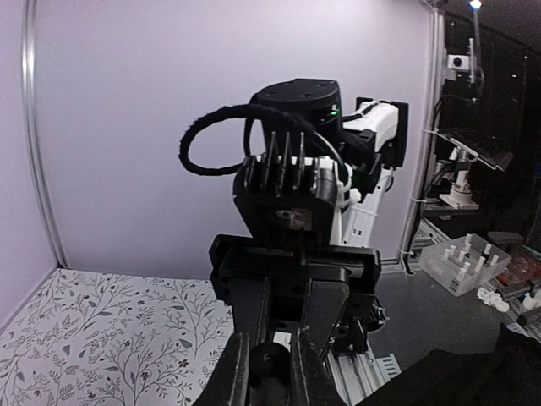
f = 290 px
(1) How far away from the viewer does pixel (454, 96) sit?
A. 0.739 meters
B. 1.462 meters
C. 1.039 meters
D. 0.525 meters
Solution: D
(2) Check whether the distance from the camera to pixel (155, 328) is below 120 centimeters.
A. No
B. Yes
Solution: B
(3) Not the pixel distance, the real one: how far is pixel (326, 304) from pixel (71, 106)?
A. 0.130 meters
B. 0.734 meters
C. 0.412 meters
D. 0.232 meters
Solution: B
